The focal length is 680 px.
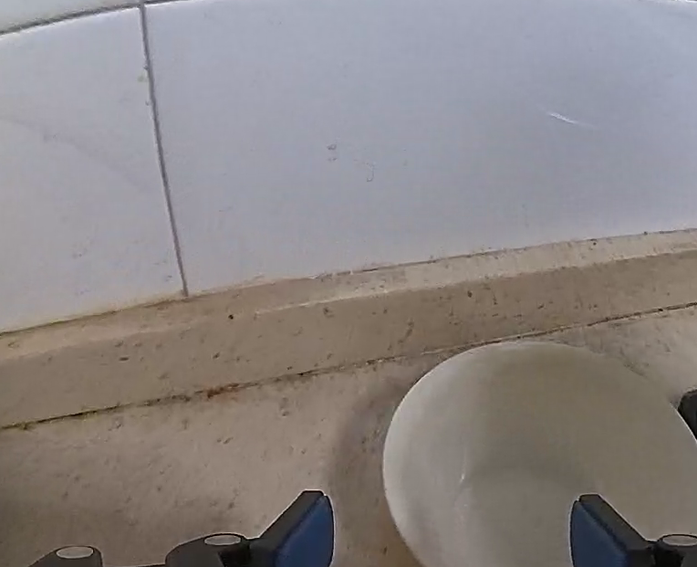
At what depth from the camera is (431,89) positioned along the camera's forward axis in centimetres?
24.1

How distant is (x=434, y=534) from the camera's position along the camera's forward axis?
0.708 ft

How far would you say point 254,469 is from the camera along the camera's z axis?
0.875ft

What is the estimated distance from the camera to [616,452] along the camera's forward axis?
244mm

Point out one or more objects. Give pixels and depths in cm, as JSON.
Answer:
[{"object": "white bowl", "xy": [532, 456], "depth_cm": 26.7}]

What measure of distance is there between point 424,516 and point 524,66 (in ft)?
0.55

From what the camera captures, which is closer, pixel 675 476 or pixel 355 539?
pixel 675 476

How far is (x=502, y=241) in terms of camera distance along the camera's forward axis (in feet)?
0.98

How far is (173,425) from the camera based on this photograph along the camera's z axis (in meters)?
0.28

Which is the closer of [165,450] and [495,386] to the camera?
[495,386]

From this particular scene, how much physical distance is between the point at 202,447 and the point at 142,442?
27 millimetres

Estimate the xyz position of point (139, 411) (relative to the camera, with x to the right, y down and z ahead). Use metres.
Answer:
(-0.094, 0.054, 0.287)

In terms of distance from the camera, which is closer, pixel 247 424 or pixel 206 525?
pixel 206 525

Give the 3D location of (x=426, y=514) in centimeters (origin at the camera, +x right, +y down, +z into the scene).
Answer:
(2.6, 7.9, 22.2)

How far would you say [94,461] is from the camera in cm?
26.7

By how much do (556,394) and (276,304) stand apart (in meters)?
0.12

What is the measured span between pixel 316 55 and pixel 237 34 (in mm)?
28

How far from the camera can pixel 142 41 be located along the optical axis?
0.671ft
